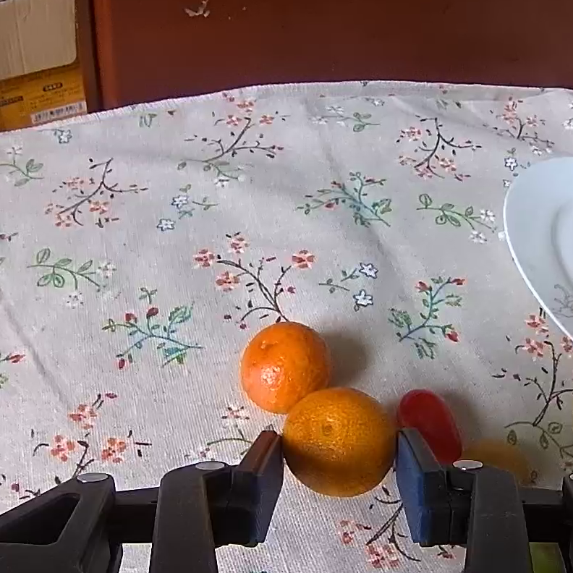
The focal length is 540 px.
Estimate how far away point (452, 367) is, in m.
0.225
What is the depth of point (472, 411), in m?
0.212
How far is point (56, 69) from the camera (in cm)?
38.9
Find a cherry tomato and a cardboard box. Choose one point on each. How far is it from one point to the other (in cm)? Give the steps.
Cherry tomato: pixel (424, 412), depth: about 19.2 cm
Cardboard box: pixel (10, 56), depth: about 35.2 cm
Offset across the image: about 39.8 cm
Depth offset = 35.2 - 19.2 = 16.0 cm
Distance = sqrt(offset across the image^2 + depth offset^2) = sqrt(39.8^2 + 16.0^2) = 42.9 cm
